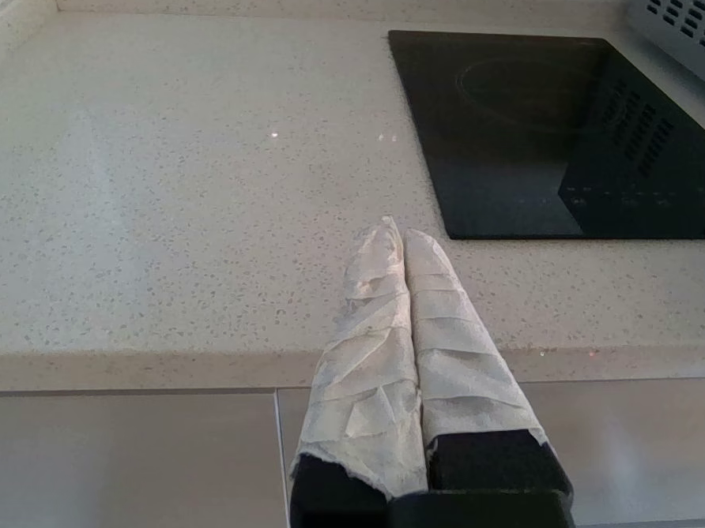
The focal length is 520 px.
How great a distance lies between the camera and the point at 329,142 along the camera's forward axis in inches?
19.61

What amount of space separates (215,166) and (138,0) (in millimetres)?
433

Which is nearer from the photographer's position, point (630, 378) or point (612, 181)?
point (630, 378)

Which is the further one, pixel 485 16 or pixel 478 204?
pixel 485 16

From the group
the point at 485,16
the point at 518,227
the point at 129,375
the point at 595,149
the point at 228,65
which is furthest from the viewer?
the point at 485,16

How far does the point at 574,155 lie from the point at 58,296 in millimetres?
456

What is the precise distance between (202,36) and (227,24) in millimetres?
55

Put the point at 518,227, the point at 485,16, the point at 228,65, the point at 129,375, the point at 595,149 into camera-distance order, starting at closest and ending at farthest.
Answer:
1. the point at 129,375
2. the point at 518,227
3. the point at 595,149
4. the point at 228,65
5. the point at 485,16

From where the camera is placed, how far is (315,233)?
39.7 cm

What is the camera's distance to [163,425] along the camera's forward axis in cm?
35.3

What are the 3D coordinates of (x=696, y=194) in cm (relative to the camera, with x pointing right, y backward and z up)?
(30.6, -45.5, 6.2)

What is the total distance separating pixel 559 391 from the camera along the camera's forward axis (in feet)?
1.166

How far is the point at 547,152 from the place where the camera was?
0.494 metres

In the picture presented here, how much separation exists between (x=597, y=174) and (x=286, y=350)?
0.336 metres

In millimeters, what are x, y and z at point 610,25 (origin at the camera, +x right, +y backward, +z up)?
(381, -757, 353)

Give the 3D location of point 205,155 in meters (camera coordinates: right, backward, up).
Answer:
(-0.134, -0.468, 0.099)

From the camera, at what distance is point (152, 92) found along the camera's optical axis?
55.3 centimetres

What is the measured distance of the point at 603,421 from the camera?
382mm

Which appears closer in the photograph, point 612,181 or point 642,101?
point 612,181

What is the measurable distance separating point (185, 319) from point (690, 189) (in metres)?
0.444

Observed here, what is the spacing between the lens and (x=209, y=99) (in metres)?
0.548

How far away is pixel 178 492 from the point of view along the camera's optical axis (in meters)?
0.410

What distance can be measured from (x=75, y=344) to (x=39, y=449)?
11.1 cm
